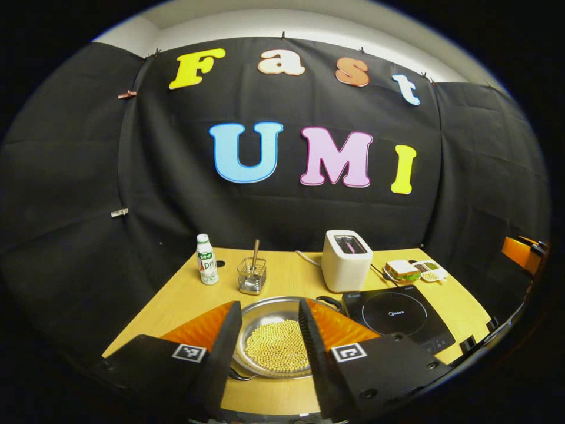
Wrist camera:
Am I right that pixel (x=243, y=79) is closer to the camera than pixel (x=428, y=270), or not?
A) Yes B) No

B

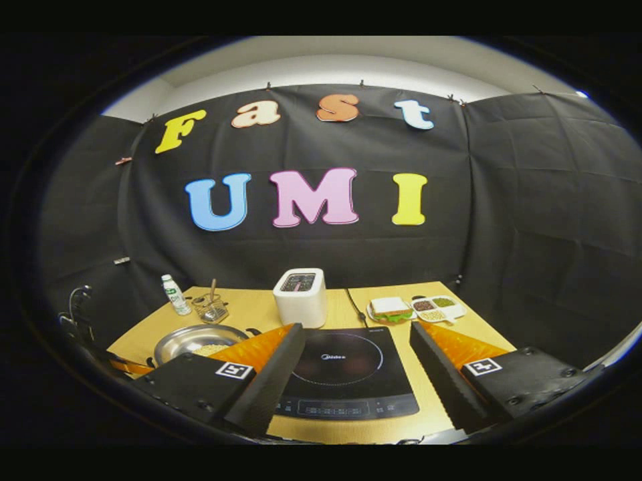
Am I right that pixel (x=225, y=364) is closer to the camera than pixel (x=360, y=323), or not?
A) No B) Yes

B

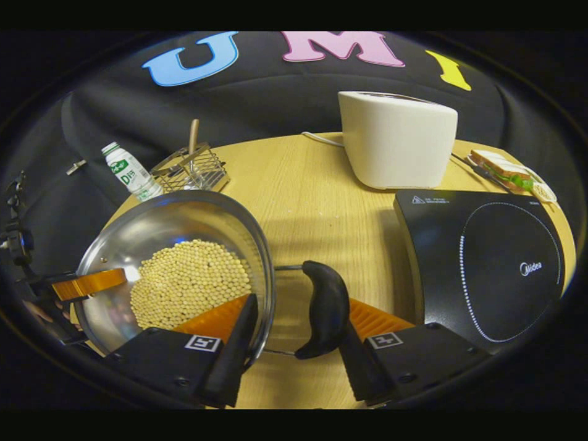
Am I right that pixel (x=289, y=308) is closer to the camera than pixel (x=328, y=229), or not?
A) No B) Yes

B

